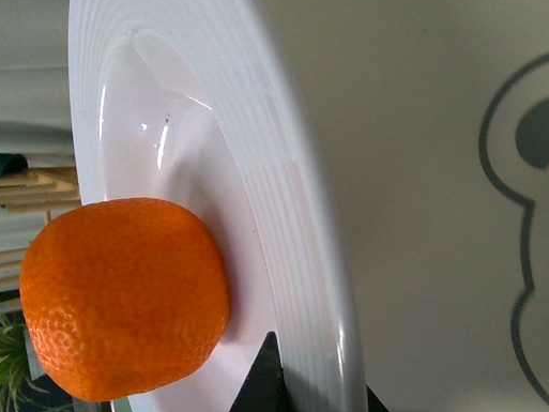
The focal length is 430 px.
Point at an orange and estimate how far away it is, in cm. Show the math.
Location: (124, 288)
Edge pixels: (26, 319), (224, 272)
Span in the image = sqrt((224 - 26)^2 + (319 - 272)^2) = 204 px
Actual span: about 6.4 cm
Distance = focal length * actual span / span in the image = 430 * 6.4 / 204 = 13.5 cm
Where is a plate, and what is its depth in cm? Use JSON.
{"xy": [188, 119], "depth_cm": 15.4}
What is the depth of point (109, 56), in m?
0.151
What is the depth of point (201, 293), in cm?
14.1
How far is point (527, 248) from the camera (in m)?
0.097
